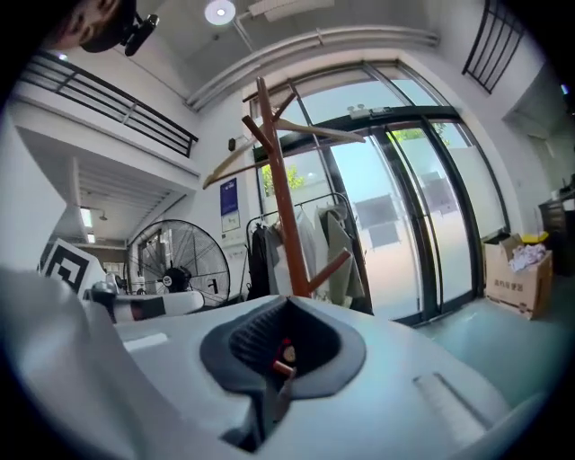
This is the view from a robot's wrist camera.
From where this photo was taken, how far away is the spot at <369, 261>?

127 centimeters.

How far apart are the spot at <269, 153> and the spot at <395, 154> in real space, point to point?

180 centimeters.

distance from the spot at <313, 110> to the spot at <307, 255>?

218 centimeters.

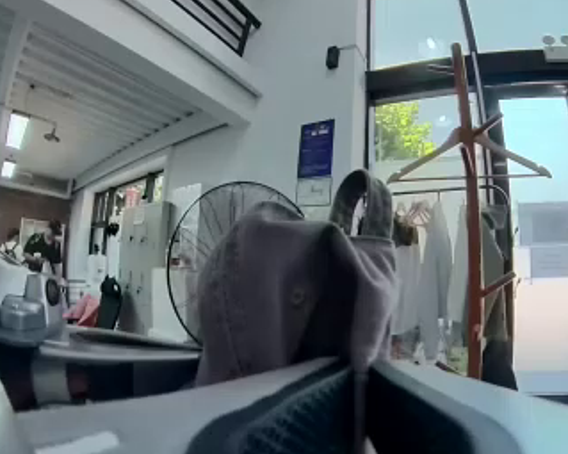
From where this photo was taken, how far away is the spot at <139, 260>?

240 centimeters.

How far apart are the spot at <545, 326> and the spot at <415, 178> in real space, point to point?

139 centimeters.

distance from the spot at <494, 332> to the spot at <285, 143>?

189 centimeters.

